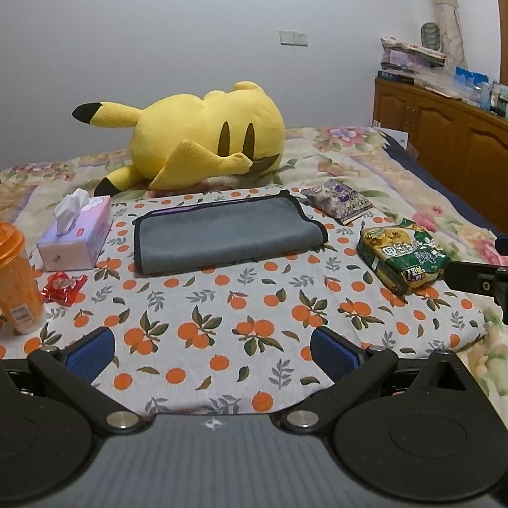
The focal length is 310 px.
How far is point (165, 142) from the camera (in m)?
0.65
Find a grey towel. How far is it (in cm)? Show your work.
Position in the image: (228, 233)
Edges: (133, 247), (313, 219)
Apparent size = √((313 − 133)² + (247 − 219)²) = 182 px
Actual size ≈ 30.7 cm
Distance = focal length × actual size / apparent size = 310 × 30.7 / 182 = 52.3 cm
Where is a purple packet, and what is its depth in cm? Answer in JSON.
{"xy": [339, 200], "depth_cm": 55.4}
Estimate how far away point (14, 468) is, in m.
0.04
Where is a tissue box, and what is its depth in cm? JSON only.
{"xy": [76, 235], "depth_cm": 43.1}
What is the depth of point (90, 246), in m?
0.44
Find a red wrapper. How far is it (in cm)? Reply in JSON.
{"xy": [62, 286], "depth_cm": 40.3}
